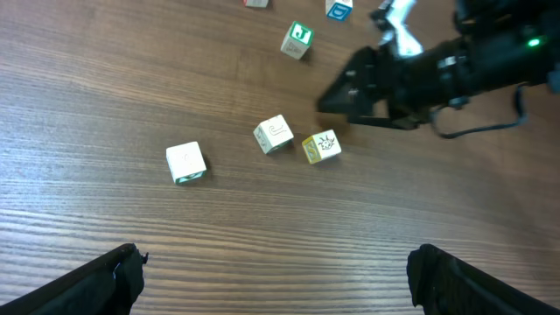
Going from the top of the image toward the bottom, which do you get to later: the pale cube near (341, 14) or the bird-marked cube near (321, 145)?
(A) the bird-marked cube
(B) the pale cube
(A)
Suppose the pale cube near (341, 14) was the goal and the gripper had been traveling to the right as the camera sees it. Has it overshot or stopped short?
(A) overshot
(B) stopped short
(B)
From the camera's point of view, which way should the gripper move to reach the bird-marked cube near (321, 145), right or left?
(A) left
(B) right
(B)
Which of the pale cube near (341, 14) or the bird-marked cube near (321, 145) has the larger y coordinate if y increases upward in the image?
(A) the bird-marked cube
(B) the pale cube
(B)
